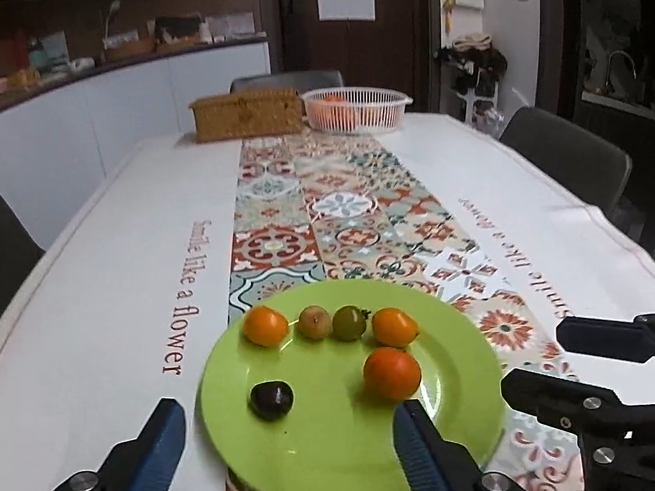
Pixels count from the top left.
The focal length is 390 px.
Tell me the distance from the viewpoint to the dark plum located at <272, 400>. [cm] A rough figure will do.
25cm

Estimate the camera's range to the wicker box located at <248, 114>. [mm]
826mm

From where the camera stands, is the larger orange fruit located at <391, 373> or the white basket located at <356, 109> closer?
the larger orange fruit

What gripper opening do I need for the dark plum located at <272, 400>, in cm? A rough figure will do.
3cm

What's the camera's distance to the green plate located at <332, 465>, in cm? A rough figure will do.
23cm

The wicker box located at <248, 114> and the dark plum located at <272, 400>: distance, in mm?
765mm

